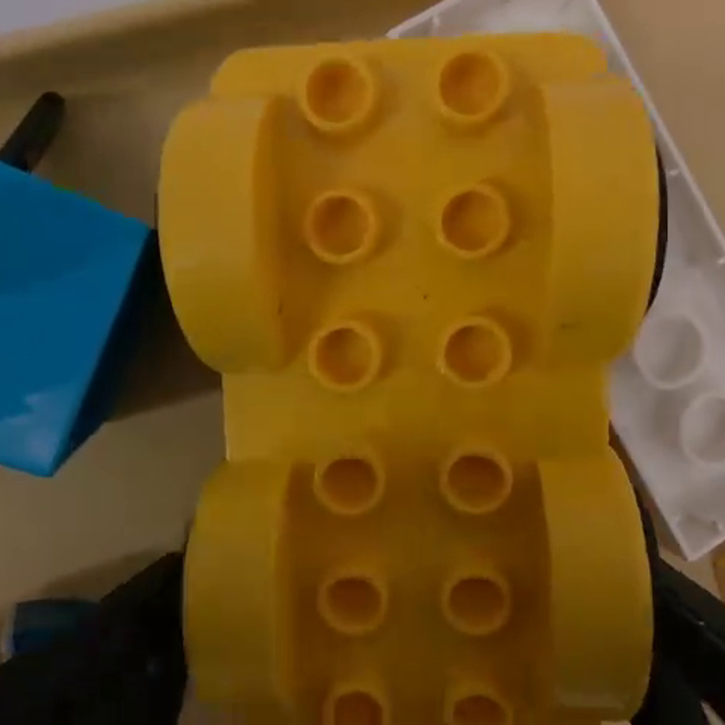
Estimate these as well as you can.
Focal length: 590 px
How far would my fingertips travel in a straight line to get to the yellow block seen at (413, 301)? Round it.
2 inches
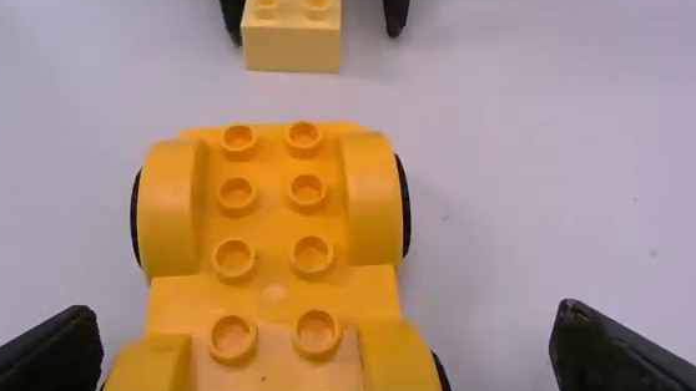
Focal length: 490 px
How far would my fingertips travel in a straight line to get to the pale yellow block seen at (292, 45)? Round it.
4 inches
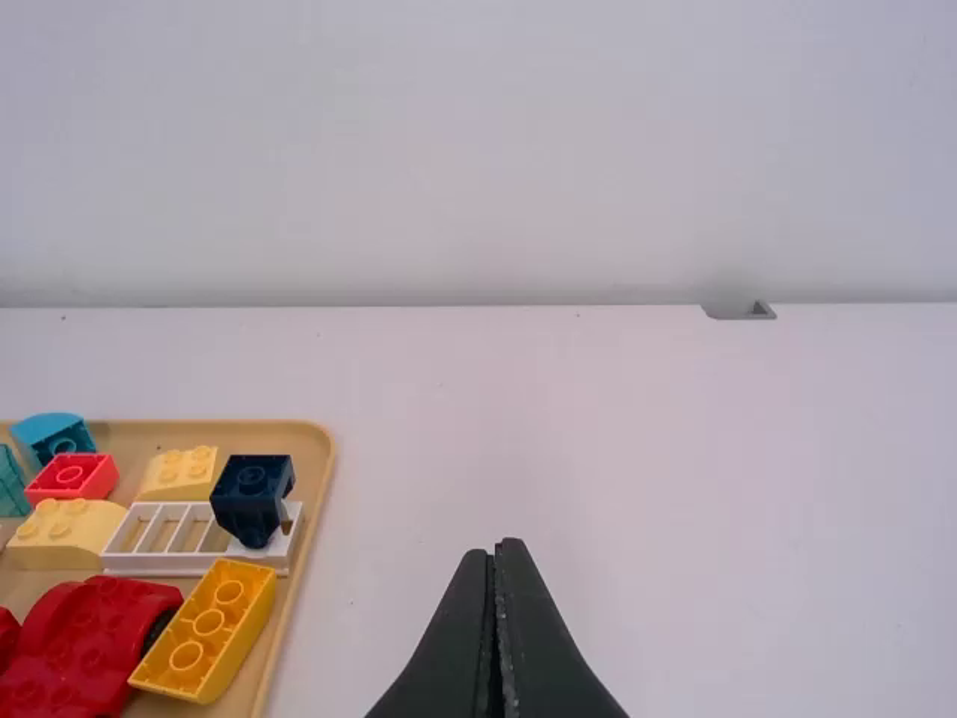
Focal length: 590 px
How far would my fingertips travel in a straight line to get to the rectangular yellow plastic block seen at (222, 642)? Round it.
9 inches
